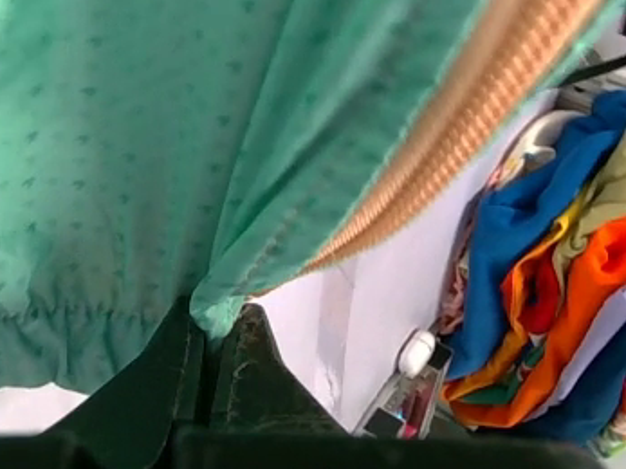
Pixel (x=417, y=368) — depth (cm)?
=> 74.1 centimetres
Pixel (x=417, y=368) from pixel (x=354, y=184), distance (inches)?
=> 25.8 inches
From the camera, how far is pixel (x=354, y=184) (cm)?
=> 10.9 centimetres
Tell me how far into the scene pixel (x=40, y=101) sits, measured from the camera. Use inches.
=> 5.6 inches
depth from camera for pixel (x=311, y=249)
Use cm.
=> 11.5 centimetres
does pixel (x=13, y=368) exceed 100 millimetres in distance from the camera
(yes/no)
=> yes
